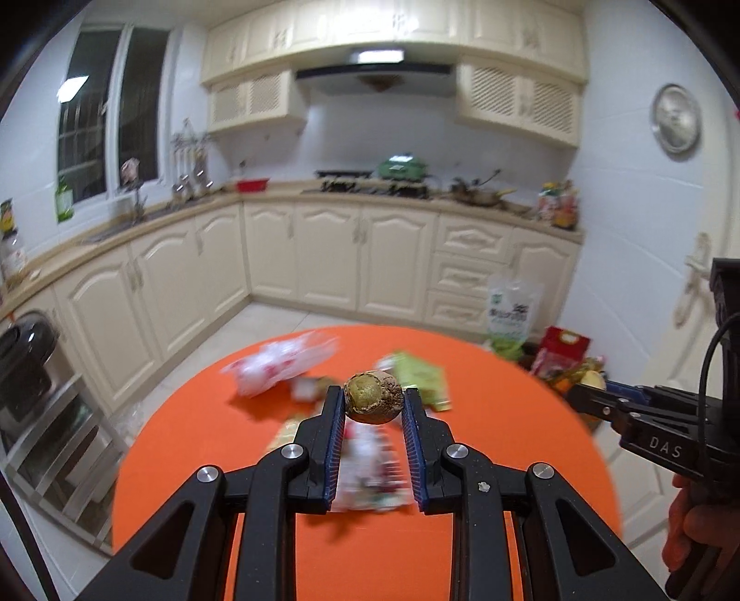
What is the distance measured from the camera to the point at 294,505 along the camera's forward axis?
6.7 cm

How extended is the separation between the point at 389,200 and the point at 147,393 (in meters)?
1.56

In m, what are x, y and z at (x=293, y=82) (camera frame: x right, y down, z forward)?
(-0.522, -1.585, 1.402)

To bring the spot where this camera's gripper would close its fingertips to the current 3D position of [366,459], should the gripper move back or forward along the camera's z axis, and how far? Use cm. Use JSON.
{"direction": "forward", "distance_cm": 11.6}

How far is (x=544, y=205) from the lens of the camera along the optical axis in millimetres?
1296

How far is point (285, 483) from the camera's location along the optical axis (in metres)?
0.07

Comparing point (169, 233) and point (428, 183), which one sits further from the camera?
point (428, 183)

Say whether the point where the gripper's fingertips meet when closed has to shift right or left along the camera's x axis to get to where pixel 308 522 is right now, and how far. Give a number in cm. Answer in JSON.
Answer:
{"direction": "left", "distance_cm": 5.3}

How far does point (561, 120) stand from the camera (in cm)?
111.6

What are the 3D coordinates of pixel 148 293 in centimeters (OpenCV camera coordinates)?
(-102.4, -13.1, 105.3)

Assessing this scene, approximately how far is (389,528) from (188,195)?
2.21m

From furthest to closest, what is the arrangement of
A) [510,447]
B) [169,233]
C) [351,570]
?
[169,233]
[510,447]
[351,570]

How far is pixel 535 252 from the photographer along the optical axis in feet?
4.32

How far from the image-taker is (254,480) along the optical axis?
0.07 meters

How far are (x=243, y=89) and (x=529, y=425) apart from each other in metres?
2.38

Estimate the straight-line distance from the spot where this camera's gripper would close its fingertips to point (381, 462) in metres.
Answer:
0.15

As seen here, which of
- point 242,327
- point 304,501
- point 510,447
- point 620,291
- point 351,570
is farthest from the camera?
point 242,327

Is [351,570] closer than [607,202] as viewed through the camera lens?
Yes

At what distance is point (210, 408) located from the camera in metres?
0.29

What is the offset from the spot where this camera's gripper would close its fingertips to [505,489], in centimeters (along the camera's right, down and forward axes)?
(3.8, 1.3, -6.3)

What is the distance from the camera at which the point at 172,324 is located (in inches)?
48.74

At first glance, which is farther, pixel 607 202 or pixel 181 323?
pixel 181 323

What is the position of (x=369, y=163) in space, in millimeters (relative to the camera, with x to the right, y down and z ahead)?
(-18, -1067, 1769)

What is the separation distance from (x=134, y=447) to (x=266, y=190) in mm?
1892

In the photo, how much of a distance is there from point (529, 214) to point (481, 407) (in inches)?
59.38

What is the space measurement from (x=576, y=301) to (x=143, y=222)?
2.16 meters

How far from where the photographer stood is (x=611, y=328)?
0.89 m
